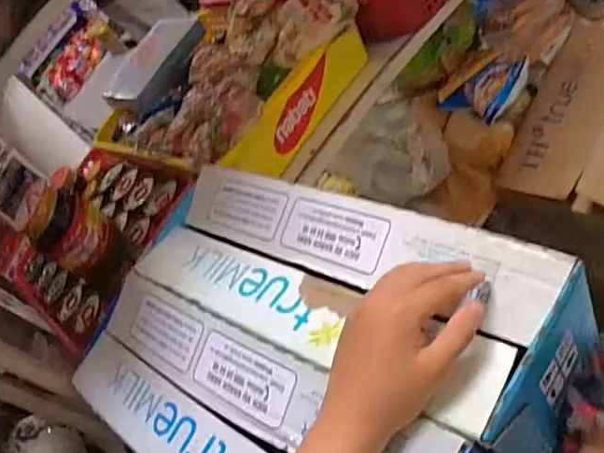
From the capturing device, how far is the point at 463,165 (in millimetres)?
1000

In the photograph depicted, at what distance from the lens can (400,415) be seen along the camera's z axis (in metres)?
0.305

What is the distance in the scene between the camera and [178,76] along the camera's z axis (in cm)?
88.3

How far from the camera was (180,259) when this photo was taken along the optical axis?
1.782 feet

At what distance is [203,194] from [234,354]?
0.204 meters

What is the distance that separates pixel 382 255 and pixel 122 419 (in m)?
0.267

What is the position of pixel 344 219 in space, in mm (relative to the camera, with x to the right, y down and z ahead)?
(33, -5, 451)

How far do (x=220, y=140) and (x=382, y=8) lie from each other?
28.7 cm

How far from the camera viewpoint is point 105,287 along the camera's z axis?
2.218 ft

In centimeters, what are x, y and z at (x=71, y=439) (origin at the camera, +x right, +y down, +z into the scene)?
(-27.5, 20.9, 58.0)

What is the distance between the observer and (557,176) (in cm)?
89.4

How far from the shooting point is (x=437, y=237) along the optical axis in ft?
1.274

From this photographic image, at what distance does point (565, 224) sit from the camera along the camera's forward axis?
39.33 inches

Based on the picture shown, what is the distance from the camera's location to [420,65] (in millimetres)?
1080

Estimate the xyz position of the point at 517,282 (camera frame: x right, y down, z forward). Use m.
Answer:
(0.134, 0.034, 0.340)
